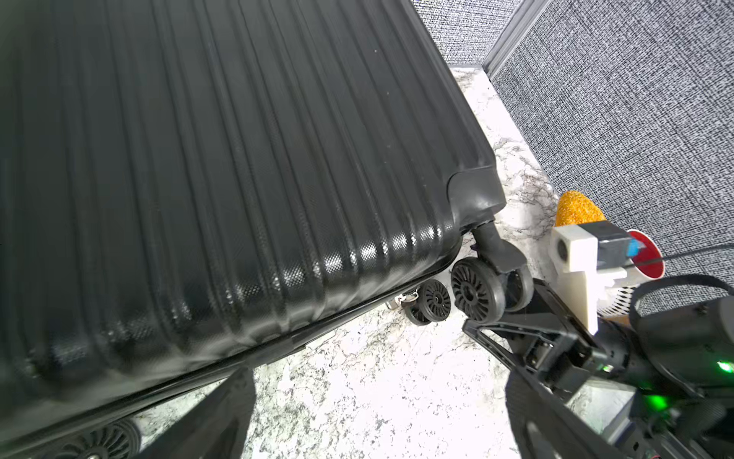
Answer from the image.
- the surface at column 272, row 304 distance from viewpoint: 0.114 m
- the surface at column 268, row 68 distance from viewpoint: 0.148 m
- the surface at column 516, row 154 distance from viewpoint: 0.548 m
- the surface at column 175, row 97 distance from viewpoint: 0.124 m
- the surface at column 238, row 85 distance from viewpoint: 0.137 m
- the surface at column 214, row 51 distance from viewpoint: 0.139 m
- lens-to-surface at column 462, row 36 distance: 0.570 m
